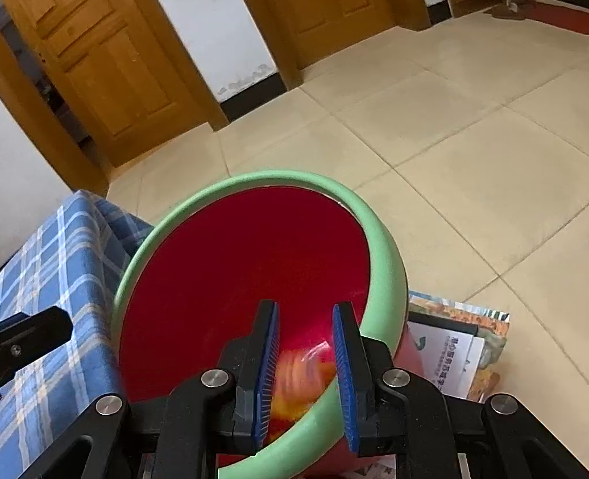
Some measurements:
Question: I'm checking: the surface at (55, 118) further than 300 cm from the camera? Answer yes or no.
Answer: no

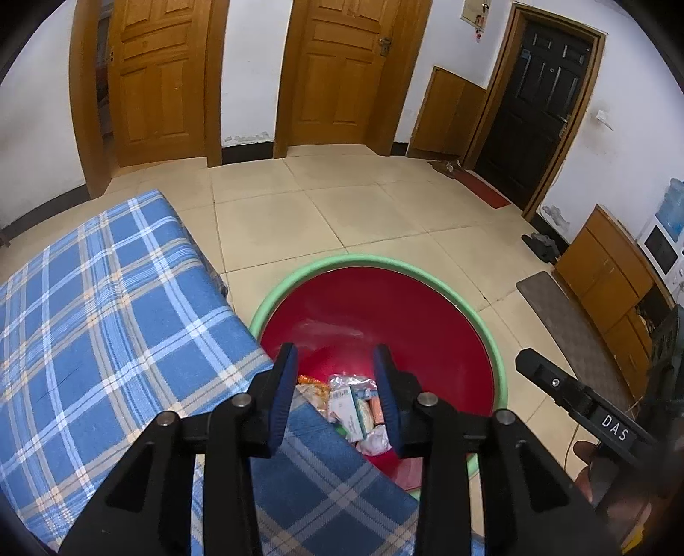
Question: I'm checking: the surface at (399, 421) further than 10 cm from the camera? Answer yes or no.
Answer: no

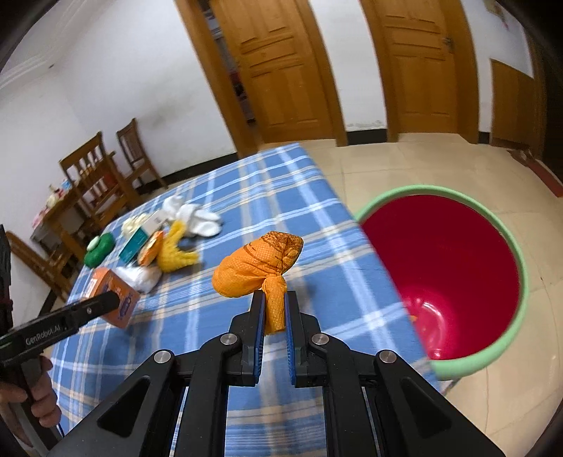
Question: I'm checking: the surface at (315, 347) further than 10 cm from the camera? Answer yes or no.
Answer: no

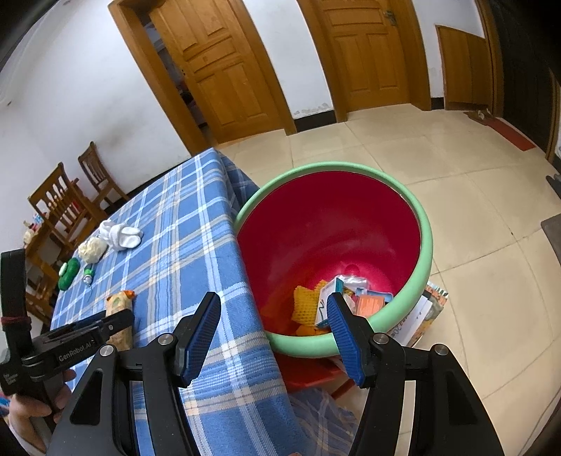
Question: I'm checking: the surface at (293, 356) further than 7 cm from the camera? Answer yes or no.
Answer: yes

